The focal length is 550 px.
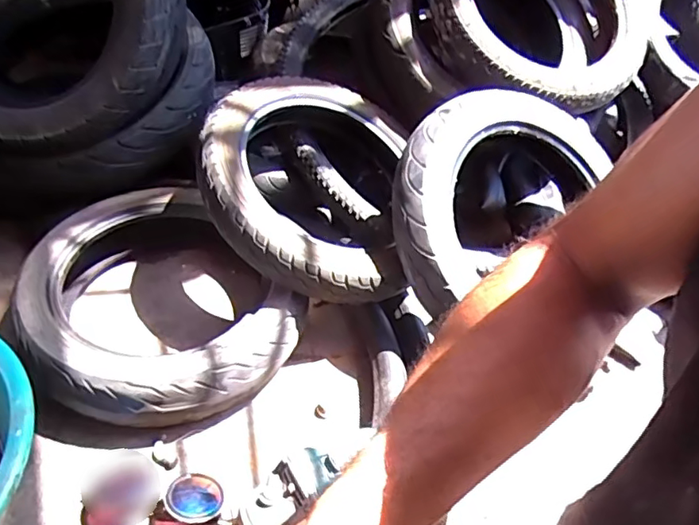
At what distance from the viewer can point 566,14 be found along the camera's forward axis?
959 mm

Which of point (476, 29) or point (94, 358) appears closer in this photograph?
point (94, 358)

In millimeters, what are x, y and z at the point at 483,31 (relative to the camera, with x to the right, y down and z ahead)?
(194, -336, 822)

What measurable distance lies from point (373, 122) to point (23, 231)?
55.4 centimetres

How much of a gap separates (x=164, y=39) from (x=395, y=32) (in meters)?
0.34

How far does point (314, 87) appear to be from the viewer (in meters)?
0.83

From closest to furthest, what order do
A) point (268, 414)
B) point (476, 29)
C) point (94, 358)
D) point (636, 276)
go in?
point (636, 276)
point (94, 358)
point (268, 414)
point (476, 29)

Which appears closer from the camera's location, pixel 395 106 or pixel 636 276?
pixel 636 276

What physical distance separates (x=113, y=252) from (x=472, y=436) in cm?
62.4

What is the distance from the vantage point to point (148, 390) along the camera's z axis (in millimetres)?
571

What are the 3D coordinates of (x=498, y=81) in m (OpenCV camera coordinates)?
(0.208, -0.254, 0.795)

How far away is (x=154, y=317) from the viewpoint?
0.74 metres

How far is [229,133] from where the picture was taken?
70.7 cm

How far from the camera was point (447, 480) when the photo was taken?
12.69 inches

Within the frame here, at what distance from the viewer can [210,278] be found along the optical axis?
80.8 centimetres

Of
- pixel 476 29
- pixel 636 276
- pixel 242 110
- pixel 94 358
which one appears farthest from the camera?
pixel 476 29

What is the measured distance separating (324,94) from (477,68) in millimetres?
223

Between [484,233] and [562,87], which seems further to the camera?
[484,233]

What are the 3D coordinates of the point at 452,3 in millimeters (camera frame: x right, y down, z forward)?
(146, -370, 805)

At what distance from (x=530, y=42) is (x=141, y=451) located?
92.2cm

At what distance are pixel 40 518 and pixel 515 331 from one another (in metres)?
0.50

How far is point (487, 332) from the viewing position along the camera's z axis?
35.4 cm

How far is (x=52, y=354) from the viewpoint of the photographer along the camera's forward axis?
58.4 centimetres
